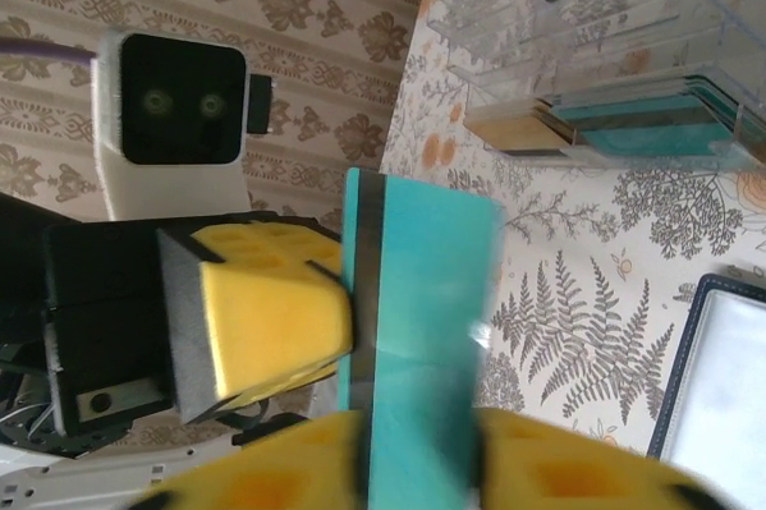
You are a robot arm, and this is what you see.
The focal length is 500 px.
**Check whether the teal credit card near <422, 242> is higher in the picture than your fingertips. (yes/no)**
Yes.

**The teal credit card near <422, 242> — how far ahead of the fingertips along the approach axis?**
About 0.5 in along the axis.

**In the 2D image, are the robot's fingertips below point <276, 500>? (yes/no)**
No.

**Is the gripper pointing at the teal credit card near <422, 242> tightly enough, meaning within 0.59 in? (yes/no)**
No

